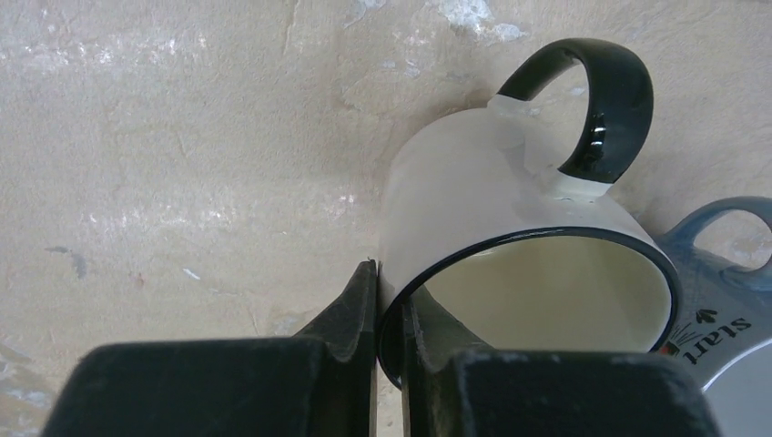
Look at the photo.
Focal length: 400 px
To head to the blue-grey mug seen at [722, 328], should the black handle seen at [620, 109] move down or up in the image?
A) up
B) down
Answer: B
Using the black handle seen at [620, 109] as the anchor, which vertical direction in the image is the white mug seen at [507, 232]? Pick up or down.
A) up
B) down
Answer: B
Is the white mug seen at [507, 232] positioned on the right or on the left of the blue-grey mug seen at [722, 328], as seen in the image?
A) right
B) left
Answer: B
Which way, closer to the camera or farther from it, must the blue-grey mug seen at [722, 328] be carried to arrive at the white mug seen at [507, 232]?
A) closer
B) farther
Answer: A
quick depth q: does the black handle seen at [620, 109] need to go farther from the cam or closer to the cam to get to the blue-grey mug seen at [722, 328]?
A) farther
B) closer
Answer: A
Identify the direction, left or right, in which the black handle seen at [620, 109] must move to be horizontally centred in the picture.
A) left
B) right
Answer: A
